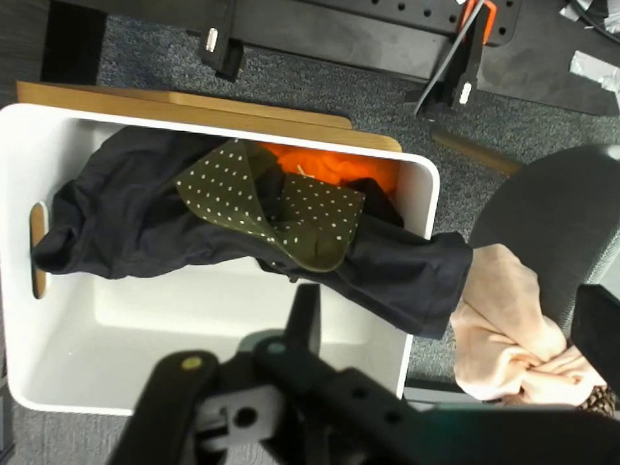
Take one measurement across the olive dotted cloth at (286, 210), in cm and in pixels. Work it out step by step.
Physical size ≈ 17.2 cm
Edges: (192, 165), (352, 242)
Apparent size = sqrt((352 - 192)^2 + (242 - 165)^2) = 178 px
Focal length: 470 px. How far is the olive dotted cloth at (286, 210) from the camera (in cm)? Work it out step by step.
Depth = focal length * physical size / apparent size = 470 * 17.2 / 178 = 45.4 cm
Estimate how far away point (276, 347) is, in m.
0.114
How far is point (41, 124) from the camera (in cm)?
44.1
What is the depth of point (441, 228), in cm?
130.8
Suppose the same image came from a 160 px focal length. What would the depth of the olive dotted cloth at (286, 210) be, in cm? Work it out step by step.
Depth = focal length * physical size / apparent size = 160 * 17.2 / 178 = 15.5 cm
